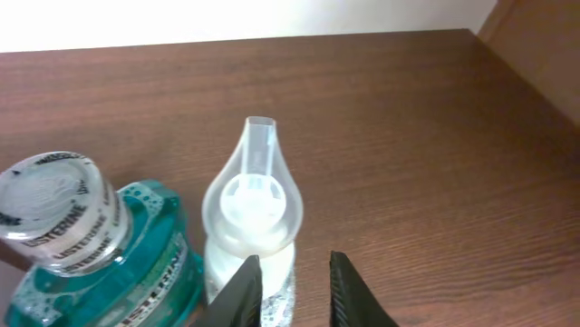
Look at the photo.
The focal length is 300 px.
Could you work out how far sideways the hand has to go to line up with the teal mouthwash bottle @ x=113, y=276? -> 0.067 meters left.
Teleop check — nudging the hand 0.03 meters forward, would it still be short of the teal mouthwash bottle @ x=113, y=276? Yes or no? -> No.
